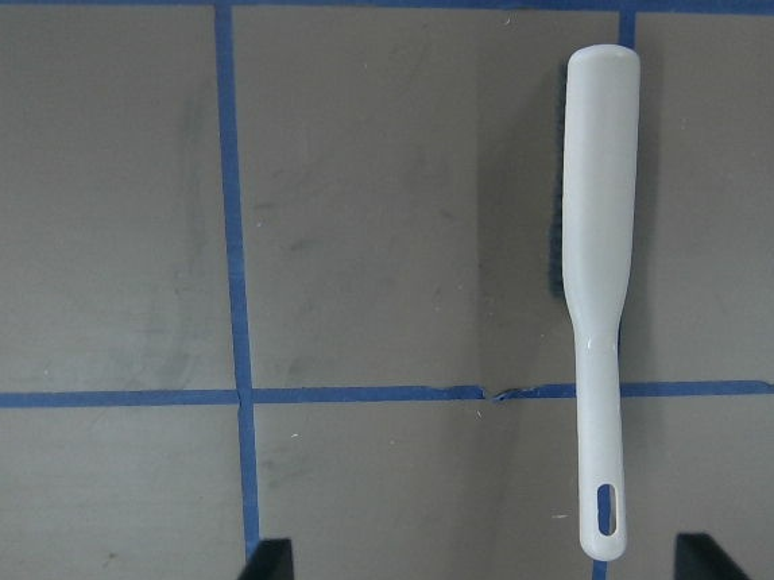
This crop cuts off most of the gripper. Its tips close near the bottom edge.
In which direction and by how much should the end effector translate sideways to align with the brush handle at 600,135 in inches?
Answer:
right by 2.9 in
How far forward along the tool axis does the brush handle at 600,135 sit relative to the gripper's fingertips in inches?
Answer:
approx. 7.1 in
To aim at the brush handle at 600,135, must I shift up or down in what my camera sees?
Answer:
up
